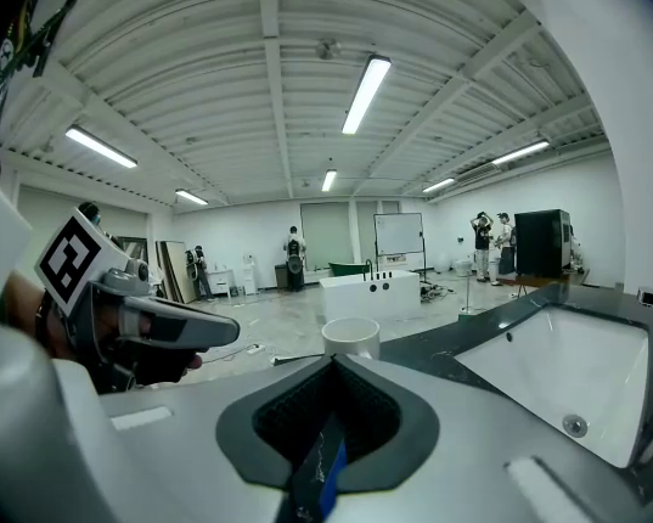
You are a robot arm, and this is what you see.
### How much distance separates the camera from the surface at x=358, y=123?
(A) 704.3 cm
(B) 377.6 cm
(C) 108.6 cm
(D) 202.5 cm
D

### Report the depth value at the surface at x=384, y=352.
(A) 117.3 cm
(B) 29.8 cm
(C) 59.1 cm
B

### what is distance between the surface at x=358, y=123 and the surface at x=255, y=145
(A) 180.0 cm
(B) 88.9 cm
A

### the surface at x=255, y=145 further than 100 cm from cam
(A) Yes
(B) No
A

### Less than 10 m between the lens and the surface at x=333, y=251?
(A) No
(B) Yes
B

